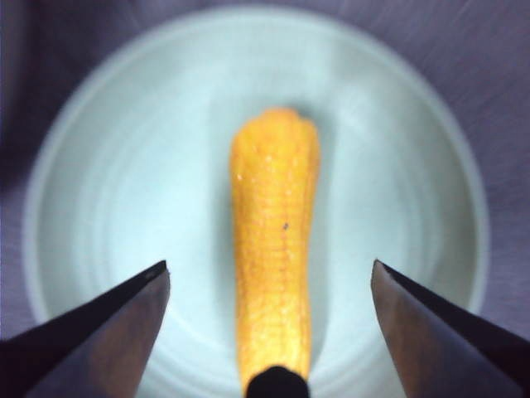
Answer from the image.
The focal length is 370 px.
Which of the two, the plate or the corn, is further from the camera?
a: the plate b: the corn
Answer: a: the plate
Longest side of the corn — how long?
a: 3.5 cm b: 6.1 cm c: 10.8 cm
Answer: c: 10.8 cm
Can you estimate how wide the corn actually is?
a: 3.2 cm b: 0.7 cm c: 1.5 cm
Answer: a: 3.2 cm
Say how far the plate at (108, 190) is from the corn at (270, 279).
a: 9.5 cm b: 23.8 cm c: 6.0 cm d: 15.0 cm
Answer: a: 9.5 cm
